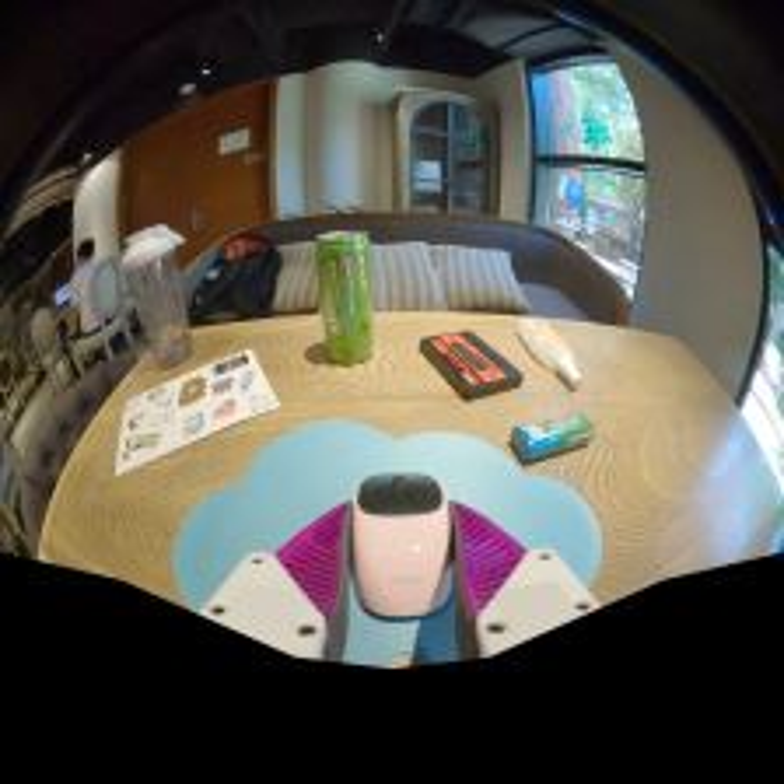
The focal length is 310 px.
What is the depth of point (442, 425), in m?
0.277
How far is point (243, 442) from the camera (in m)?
0.258
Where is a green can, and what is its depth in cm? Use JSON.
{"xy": [341, 257], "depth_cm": 27.8}
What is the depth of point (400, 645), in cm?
12.6
